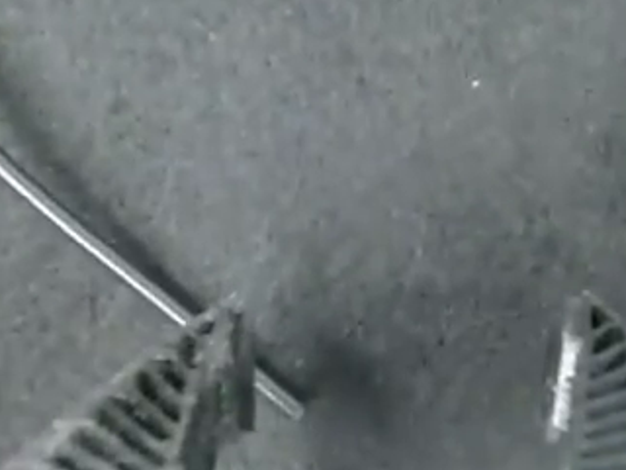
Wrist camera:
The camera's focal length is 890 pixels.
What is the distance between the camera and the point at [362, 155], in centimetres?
13.5 centimetres

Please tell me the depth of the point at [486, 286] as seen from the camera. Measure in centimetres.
13.3 centimetres

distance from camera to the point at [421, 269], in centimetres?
13.4 centimetres

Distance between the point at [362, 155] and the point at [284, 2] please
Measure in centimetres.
2.7 centimetres

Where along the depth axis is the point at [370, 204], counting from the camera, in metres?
0.135 metres

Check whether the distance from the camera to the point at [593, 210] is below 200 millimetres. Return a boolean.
True

